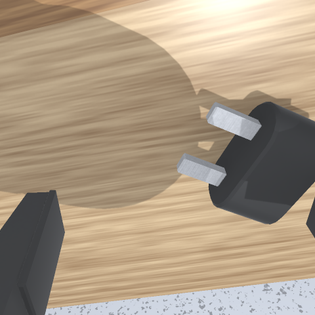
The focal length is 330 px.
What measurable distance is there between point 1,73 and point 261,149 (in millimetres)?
91

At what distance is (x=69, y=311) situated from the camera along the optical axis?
455 millimetres

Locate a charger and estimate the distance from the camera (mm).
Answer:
(262, 161), 106 mm

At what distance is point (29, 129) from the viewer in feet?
0.403

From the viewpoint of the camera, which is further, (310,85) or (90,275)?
(90,275)

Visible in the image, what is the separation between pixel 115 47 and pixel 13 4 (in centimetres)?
3.4

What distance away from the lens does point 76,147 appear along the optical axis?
128mm

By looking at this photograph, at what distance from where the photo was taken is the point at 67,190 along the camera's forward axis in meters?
0.140

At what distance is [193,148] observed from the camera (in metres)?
0.130

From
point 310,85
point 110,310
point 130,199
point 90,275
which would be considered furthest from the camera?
point 110,310

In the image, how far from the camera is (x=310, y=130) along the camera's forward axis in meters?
0.107

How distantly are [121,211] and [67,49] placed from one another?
75 millimetres

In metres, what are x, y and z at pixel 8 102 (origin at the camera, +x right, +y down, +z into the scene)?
(-0.054, -0.020, 0.117)

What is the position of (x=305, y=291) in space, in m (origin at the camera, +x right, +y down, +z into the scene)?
(0.189, 0.171, 0.426)

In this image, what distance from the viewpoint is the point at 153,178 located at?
13.8 cm

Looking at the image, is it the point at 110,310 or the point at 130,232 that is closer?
the point at 130,232

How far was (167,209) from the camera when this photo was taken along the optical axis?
0.486 ft
